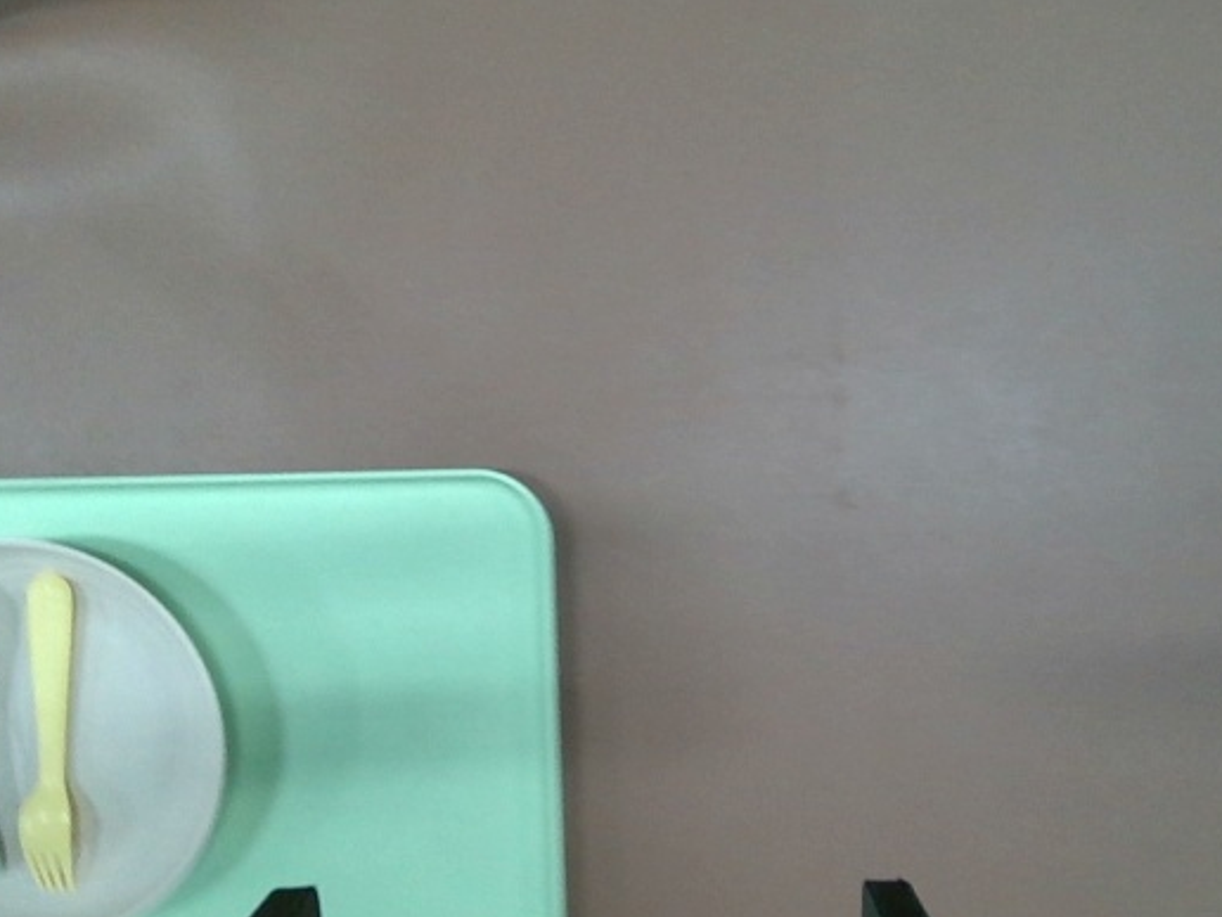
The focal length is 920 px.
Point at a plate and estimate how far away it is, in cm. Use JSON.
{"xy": [138, 723], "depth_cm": 44.8}
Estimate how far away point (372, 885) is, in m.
0.46
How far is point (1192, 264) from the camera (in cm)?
42.8
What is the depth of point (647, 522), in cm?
44.2
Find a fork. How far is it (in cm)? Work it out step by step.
Pixel: (48, 723)
Edge pixels: (47, 569), (47, 889)
Apparent size = 889 − 569 = 320 px
Physical size ≈ 15.9 cm
Depth = focal length × physical size / apparent size = 920 × 15.9 / 320 = 45.7 cm
